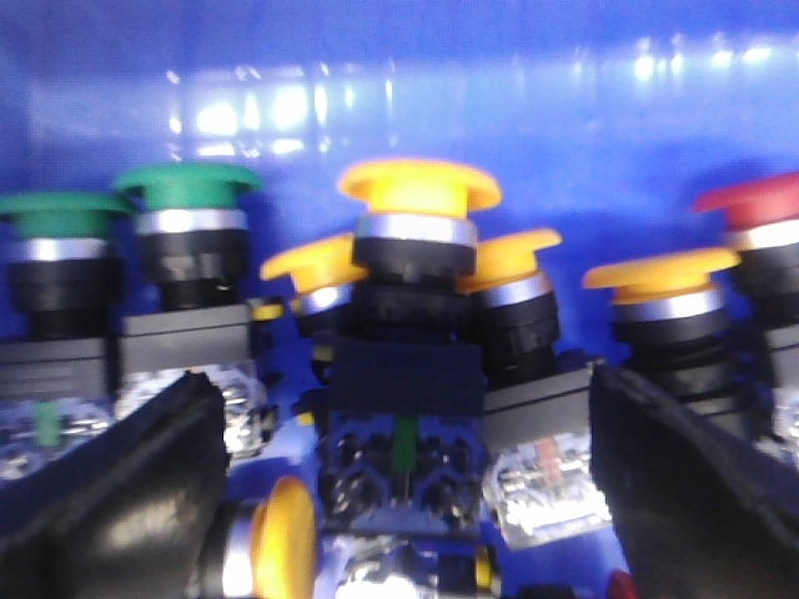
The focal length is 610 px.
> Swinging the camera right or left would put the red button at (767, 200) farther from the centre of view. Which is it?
left
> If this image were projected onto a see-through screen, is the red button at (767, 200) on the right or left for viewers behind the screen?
left
